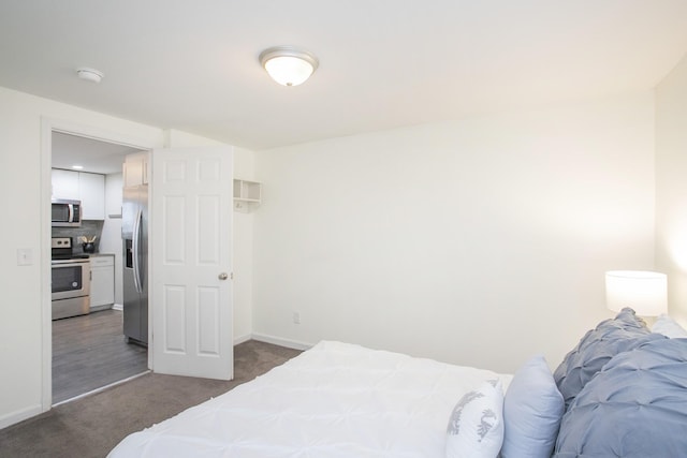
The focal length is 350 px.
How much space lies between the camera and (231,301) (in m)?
3.42

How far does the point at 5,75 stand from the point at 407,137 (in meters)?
3.12

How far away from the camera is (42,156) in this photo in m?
2.74

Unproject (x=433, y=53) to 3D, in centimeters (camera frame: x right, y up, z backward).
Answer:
(52, 103, -205)

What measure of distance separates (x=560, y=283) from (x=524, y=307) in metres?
0.34

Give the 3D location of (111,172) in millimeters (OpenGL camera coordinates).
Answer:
(-4102, 1004, -6184)

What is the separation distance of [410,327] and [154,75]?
3004 millimetres

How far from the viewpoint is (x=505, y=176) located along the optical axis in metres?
3.06

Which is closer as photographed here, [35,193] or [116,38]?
[116,38]

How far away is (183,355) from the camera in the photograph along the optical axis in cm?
343

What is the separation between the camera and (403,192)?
353cm

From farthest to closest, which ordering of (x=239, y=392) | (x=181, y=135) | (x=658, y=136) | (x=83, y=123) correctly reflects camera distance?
(x=181, y=135) > (x=83, y=123) > (x=658, y=136) > (x=239, y=392)

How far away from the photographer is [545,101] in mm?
2791

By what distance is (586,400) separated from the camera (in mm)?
1028

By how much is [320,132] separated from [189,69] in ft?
5.34

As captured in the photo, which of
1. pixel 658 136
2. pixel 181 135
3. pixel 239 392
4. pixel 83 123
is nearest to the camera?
pixel 239 392

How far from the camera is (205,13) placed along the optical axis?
1.67 meters

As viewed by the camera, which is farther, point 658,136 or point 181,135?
point 181,135

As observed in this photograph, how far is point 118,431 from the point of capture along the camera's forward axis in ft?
8.05

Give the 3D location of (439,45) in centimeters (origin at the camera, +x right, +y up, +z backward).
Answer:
(54, 103, -196)

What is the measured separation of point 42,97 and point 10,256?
49.2 inches

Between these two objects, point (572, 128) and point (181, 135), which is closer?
point (572, 128)

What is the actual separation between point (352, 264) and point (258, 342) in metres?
1.67
